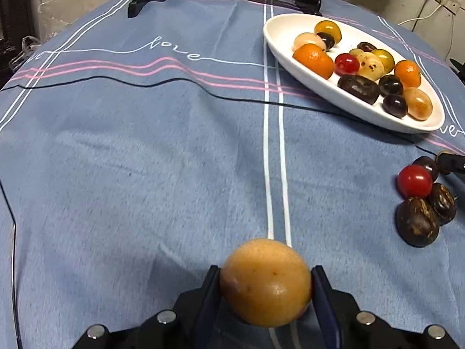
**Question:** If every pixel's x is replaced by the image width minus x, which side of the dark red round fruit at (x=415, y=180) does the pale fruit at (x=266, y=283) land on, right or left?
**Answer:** right

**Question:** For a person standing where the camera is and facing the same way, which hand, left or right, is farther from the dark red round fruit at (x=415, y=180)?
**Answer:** left

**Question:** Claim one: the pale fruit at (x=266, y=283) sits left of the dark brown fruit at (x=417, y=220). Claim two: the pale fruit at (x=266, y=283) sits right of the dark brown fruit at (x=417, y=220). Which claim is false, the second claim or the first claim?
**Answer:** the second claim

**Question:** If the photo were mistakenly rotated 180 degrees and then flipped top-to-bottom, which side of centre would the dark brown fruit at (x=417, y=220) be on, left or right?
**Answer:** left

